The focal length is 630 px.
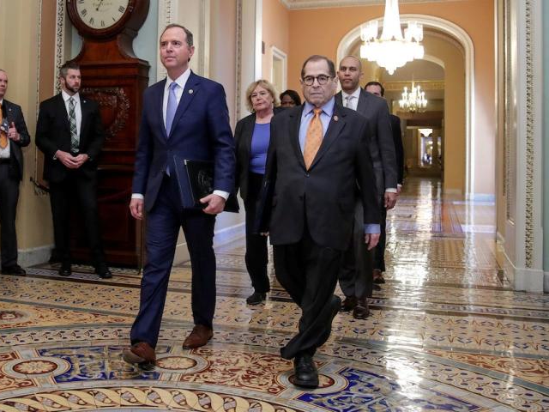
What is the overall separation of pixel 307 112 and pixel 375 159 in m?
1.06

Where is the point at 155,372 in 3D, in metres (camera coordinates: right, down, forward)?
(-0.52, 0.73, 2.74)

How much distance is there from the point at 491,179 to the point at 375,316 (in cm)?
1255

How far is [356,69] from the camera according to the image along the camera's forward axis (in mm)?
4016

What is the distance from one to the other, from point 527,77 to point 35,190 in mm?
4175

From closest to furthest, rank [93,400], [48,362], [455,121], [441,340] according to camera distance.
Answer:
[93,400], [48,362], [441,340], [455,121]

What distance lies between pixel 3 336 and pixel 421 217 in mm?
8721

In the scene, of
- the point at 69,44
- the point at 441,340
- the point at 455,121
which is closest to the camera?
the point at 441,340

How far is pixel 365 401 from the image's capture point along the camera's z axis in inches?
97.7

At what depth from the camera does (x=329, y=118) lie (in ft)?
8.95

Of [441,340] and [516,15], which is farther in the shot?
[516,15]

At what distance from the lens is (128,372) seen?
8.90 feet

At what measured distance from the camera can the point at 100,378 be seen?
2.62 m

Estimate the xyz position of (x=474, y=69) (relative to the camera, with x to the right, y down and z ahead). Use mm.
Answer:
(4625, -3176, 15108)

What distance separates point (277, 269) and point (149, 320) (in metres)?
0.62

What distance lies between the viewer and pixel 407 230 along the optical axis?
29.6 ft

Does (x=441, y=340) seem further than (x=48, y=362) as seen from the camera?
Yes

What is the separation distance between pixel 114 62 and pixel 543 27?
3.49 metres

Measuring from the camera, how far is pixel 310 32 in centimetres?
1470

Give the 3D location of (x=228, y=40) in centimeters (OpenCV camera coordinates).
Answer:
(-57, -206, 785)

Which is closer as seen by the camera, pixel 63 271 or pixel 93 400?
pixel 93 400

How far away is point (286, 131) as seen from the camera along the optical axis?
2745mm

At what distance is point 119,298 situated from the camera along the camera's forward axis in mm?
4288
